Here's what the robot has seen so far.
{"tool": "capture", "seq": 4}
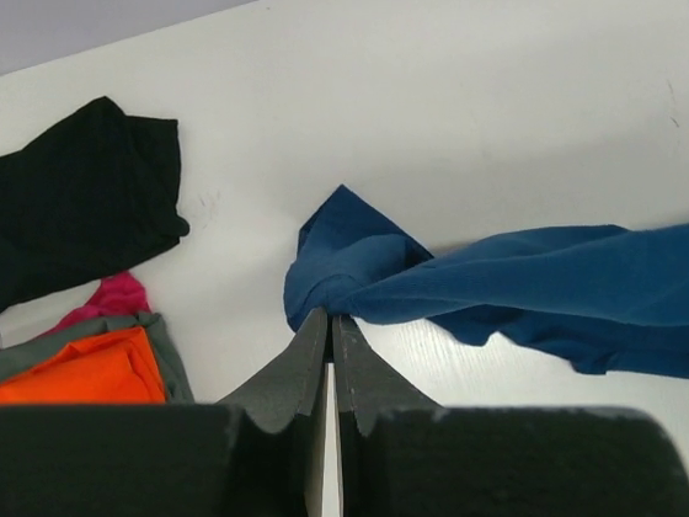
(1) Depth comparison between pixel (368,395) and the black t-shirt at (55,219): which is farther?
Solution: the black t-shirt at (55,219)
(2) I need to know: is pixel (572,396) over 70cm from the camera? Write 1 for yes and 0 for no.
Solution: 0
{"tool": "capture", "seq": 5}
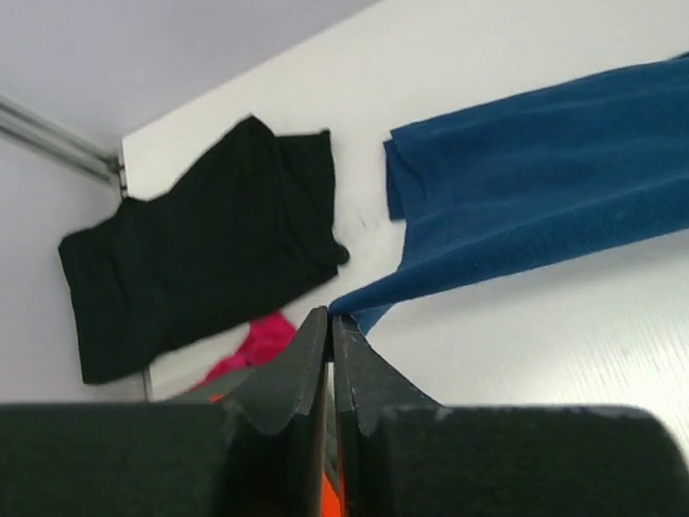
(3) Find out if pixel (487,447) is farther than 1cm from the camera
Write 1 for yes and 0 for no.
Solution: 1
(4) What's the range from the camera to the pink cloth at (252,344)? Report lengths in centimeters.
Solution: 43.3cm
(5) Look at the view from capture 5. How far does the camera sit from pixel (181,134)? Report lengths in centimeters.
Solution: 55.6cm
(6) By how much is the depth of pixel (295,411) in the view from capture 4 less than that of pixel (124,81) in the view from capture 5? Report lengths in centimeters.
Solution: 44.0cm
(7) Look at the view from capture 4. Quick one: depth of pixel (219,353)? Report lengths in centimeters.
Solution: 53.0cm
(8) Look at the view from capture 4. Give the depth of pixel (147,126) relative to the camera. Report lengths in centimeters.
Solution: 54.8cm
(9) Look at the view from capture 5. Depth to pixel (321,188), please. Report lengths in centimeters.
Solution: 45.6cm
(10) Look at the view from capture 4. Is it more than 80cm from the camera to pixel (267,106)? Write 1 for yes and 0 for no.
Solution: 0
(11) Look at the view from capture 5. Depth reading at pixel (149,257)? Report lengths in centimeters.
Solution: 48.8cm
